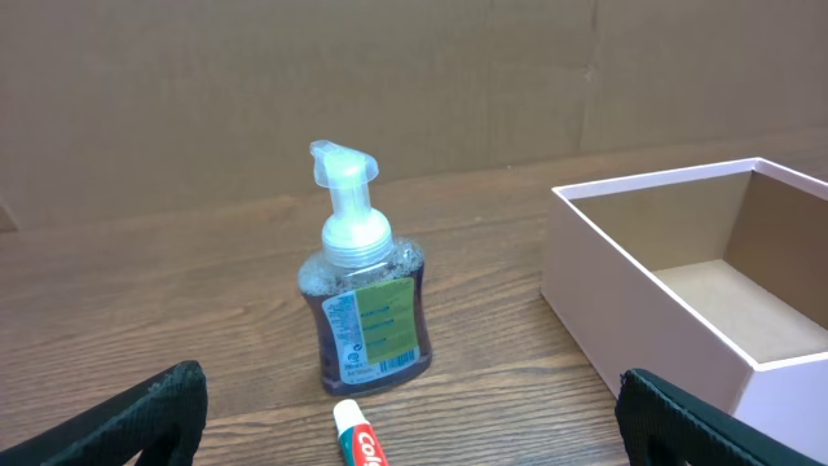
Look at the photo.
end effector tip to the toothpaste tube distance (centimeters): 17.6
left/right shift for the soap pump bottle (centimeters; count right as positive): -3.3
distance camera to the soap pump bottle (centimeters): 25.2
